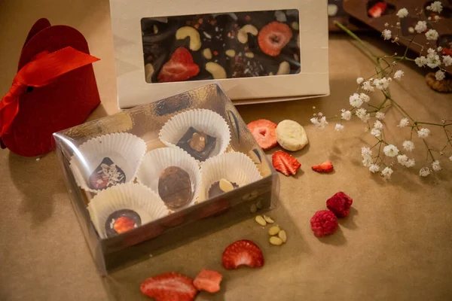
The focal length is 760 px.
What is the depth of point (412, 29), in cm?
64.6
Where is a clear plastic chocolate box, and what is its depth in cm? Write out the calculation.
Pixel: (163, 174)
Edges: (71, 200), (261, 150)
Span in the image = √((261 − 71)² + (200 − 150)²) = 196 px
Physical span ≈ 14.0 cm
Distance = focal length × physical span / span in the image = 760 × 14.0 / 196 = 54.3 cm
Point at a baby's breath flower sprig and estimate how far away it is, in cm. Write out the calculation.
Pixel: (380, 110)
Edges: (386, 177), (407, 10)
Span in the image = √((407 − 386)² + (177 − 10)²) = 168 px
Physical span ≈ 13.3 cm
Distance = focal length × physical span / span in the image = 760 × 13.3 / 168 = 60.2 cm
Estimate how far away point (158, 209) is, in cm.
52.5
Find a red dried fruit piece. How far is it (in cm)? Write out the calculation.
Pixel: (242, 255)
Edges: (223, 256), (262, 254)
Span in the image = √((262 − 223)² + (256 − 254)²) = 39 px
Physical span ≈ 2.7 cm
Distance = focal length × physical span / span in the image = 760 × 2.7 / 39 = 52.6 cm
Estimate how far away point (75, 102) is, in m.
0.594
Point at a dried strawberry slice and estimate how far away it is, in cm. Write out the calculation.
Pixel: (178, 67)
Edges: (158, 80), (192, 58)
Span in the image = √((192 − 158)² + (80 − 58)²) = 40 px
Physical span ≈ 3.2 cm
Distance = focal length × physical span / span in the image = 760 × 3.2 / 40 = 60.8 cm
